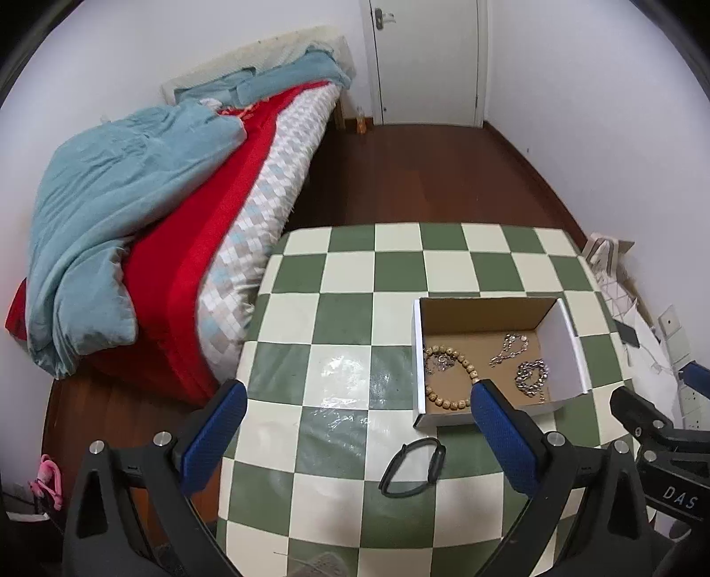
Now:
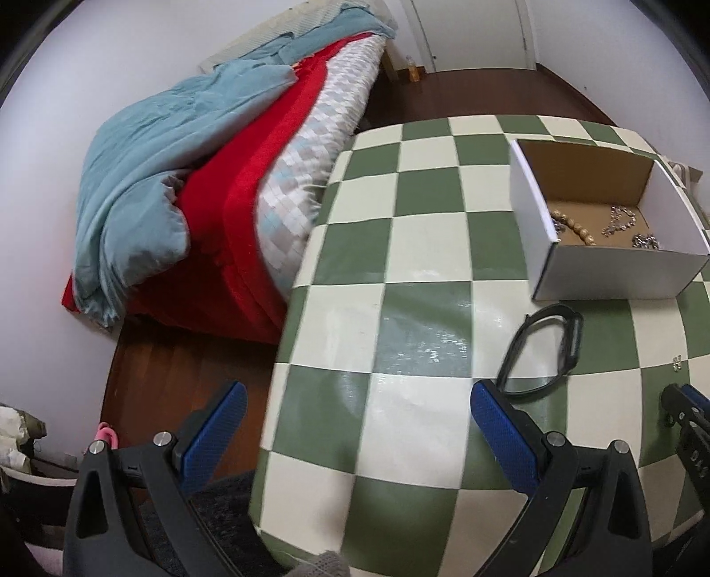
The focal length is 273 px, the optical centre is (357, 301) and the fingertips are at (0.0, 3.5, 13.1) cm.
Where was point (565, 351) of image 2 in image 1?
[430, 470]
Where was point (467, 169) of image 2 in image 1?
[381, 296]
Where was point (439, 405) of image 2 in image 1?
[342, 497]
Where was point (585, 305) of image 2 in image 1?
[459, 429]
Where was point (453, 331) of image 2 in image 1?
[351, 448]
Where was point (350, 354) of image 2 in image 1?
[278, 458]
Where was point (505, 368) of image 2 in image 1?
[386, 477]
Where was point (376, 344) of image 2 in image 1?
[296, 453]
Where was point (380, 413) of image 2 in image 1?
[301, 499]
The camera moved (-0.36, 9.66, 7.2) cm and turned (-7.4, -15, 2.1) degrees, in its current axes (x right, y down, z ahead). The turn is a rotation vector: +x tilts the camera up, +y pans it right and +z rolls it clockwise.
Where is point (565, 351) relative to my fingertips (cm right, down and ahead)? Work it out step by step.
Same point in image 1: (430, 470)
Lens distortion: too large to triangulate
Depth ~ 14.0 cm
Right of the camera ~ 13.8 cm
Down from the camera ~ 3.3 cm
Offset = (right, down, depth) - fingertips = (13.8, 3.3, 14.0) - (0.0, 3.5, 13.1) = (13.8, -0.2, 0.9) cm
Would the fingertips close on that exact spot? no
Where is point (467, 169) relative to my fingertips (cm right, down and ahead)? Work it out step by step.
Same point in image 1: (381, 296)
Lens distortion: too large to triangulate
Depth ~ 27.0 cm
Right of the camera ~ 12.8 cm
Down from the camera ~ -15.2 cm
Offset = (right, down, depth) - fingertips = (12.8, -15.2, 27.0) - (0.0, 3.5, 13.1) = (12.8, -18.7, 13.9) cm
Would the fingertips close on that exact spot? no
